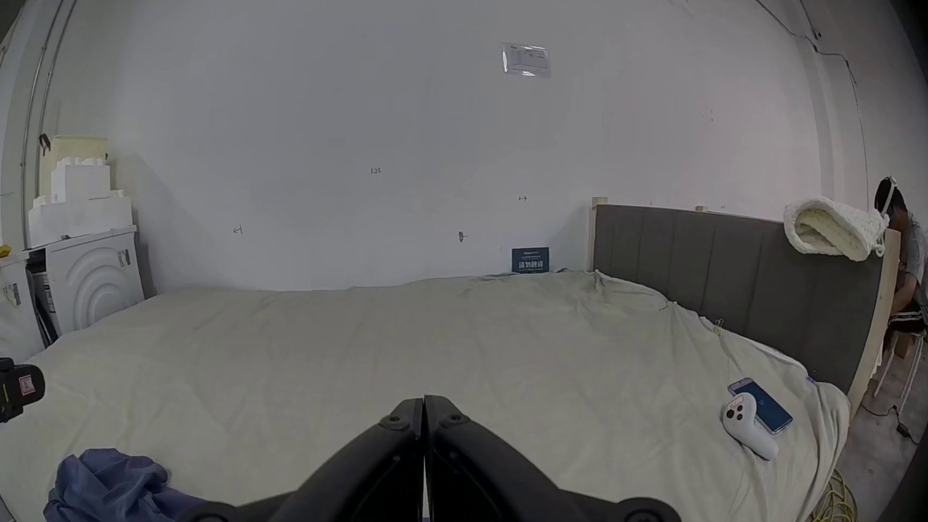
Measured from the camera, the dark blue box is 1.295 m away.
